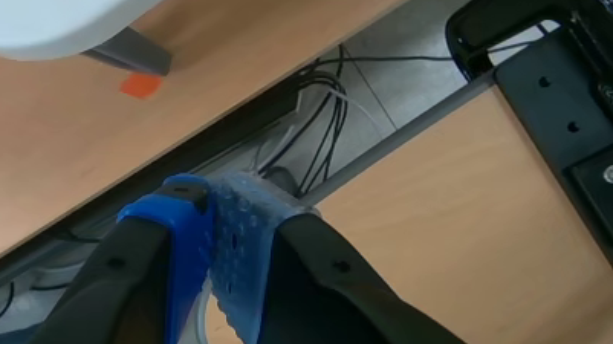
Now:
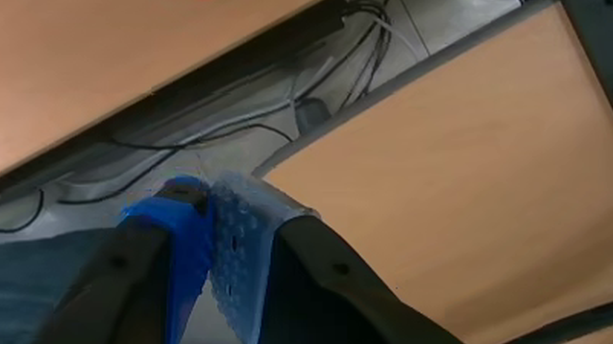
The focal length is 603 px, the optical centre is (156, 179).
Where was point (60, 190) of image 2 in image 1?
[32, 277]
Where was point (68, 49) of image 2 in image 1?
[12, 157]
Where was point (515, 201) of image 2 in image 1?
[479, 287]
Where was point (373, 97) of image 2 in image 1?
[324, 189]
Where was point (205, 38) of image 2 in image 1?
[150, 139]
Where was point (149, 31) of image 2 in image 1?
[92, 134]
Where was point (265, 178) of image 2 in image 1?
hidden
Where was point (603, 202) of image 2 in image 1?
[567, 284]
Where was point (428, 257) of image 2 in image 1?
out of view
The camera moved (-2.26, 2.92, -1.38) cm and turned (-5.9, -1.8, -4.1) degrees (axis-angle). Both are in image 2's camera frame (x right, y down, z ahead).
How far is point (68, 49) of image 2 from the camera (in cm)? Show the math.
Match in image 1: (12, 157)
Lens distortion: small
With the camera's turn undone = (12, 157) rotated by (5.9, 1.8, 4.1) degrees = (35, 85)
Shift in y = 85 - 49 = 36 px
Pixels from centre = 85 - 179 = -94 px
Depth = (focal length · move down - pixels from centre · move ahead) / shift = (603 · 2.92 - (-94) · (-1.38)) / 36 = (1760.76 - 129.72) / 36 = 1631.04 / 36 = 45.3 cm
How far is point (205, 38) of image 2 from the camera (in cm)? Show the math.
Match in image 1: (150, 139)
Lens distortion: small
With the camera's turn undone = (150, 139) rotated by (5.9, 1.8, 4.1) degrees = (174, 76)
Shift in y = 76 - 38 = 38 px
Pixels from centre = 76 - 179 = -103 px
Depth = (focal length · move down - pixels from centre · move ahead) / shift = (603 · 2.92 - (-103) · (-1.38)) / 38 = (1760.76 - 142.14) / 38 = 1618.62 / 38 = 42.6 cm
